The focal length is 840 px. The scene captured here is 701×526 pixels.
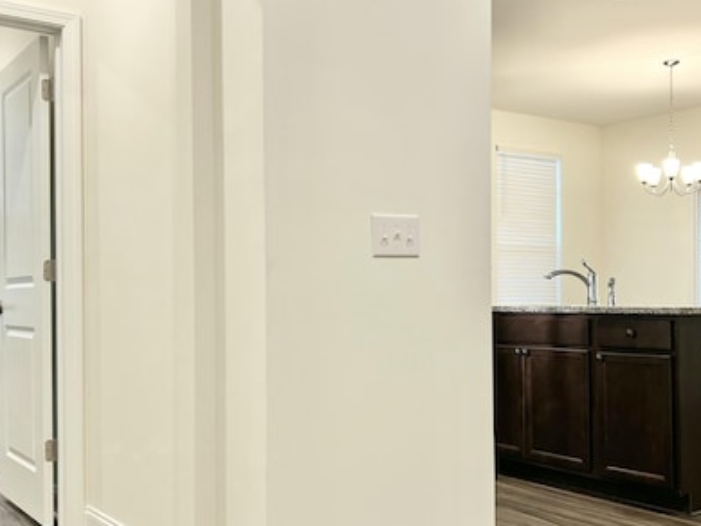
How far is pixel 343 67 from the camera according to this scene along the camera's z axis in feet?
7.58

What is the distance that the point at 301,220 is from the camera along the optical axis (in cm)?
222

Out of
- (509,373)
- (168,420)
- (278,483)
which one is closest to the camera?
(278,483)

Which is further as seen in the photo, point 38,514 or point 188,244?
point 38,514

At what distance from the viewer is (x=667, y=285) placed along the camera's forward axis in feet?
26.4

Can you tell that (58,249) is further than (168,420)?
Yes

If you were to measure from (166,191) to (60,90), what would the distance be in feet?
3.34

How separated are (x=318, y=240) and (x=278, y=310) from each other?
220 mm

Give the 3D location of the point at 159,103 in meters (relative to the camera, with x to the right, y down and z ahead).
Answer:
(-0.62, -0.52, 2.81)

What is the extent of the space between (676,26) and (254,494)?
4.56 m

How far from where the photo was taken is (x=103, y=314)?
10.7 ft

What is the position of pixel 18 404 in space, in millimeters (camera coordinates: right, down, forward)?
(-1478, 636, 3814)

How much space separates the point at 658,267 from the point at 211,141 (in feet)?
22.1

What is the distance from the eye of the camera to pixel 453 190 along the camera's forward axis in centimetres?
248

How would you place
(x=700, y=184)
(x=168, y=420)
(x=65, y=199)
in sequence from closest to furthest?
(x=168, y=420)
(x=65, y=199)
(x=700, y=184)

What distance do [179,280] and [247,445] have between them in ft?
1.75

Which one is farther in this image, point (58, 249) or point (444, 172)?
point (58, 249)

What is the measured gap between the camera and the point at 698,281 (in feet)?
25.5

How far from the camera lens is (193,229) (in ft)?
7.80

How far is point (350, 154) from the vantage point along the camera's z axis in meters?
2.30

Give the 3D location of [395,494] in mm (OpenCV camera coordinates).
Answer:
(128, 659, 2342)

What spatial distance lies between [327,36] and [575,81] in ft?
16.8

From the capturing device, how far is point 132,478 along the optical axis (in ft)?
9.76
